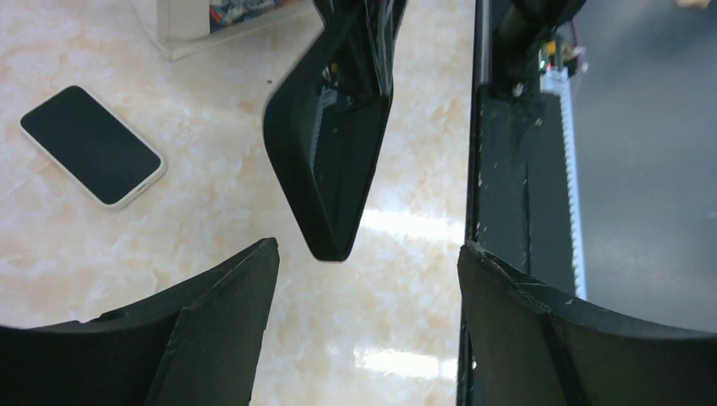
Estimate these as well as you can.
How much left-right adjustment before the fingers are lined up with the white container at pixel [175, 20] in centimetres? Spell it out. Left by twenty-one centimetres
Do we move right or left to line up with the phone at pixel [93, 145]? Left
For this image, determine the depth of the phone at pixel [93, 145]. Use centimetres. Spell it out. Thirty-eight centimetres
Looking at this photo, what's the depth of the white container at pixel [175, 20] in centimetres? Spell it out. Forty centimetres
